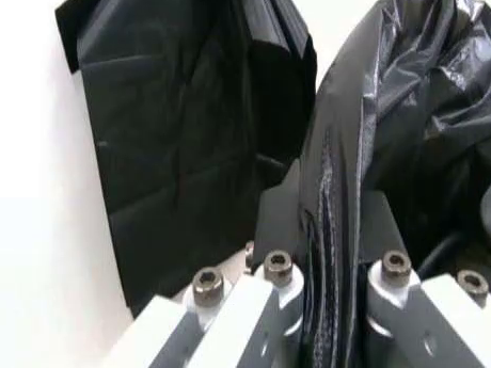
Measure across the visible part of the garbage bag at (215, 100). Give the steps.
Actual span ≈ 24.8 cm
Edges: (93, 131), (314, 76)
Span in pixels = √((314 - 93)² + (131 - 76)²) = 228 px
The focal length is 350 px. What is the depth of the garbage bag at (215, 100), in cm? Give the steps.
Depth = focal length · actual span / span in pixels = 350 · 24.8 / 228 = 38.1 cm
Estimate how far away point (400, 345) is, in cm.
8.8
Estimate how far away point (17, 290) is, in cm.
38.6
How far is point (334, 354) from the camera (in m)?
0.094
